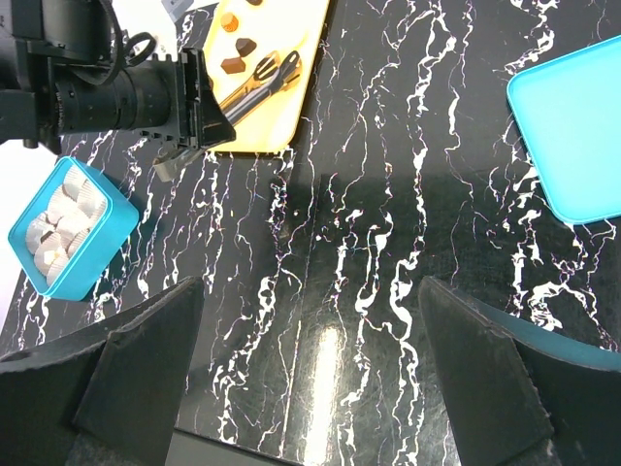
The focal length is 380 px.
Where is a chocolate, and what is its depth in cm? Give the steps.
Pixel: (231, 65)
Edges: (221, 67), (244, 64)
Apparent size = √((244 - 221)² + (67 - 64)²) = 23 px
Physical size ≈ 3.8 cm
Depth = focal length × physical size / apparent size = 380 × 3.8 / 23 = 62.8 cm
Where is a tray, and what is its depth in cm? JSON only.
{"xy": [566, 99], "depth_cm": 40.5}
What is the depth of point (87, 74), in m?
0.299
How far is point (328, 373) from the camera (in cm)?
42.7
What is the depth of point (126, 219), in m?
0.596
